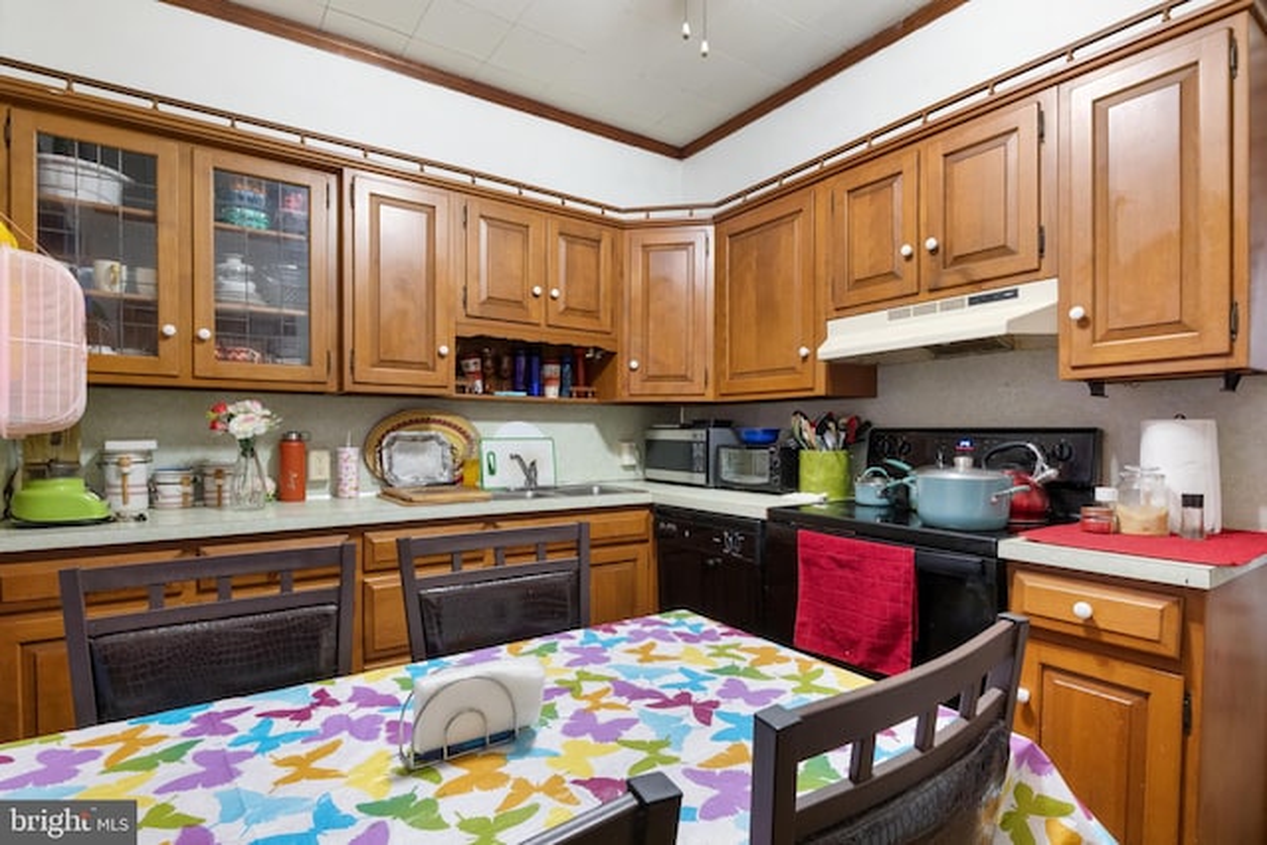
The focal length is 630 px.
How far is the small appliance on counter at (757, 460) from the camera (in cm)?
273.8
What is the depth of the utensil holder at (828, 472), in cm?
254.9
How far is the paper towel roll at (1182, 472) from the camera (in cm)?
163.5
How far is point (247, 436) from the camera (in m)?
2.25
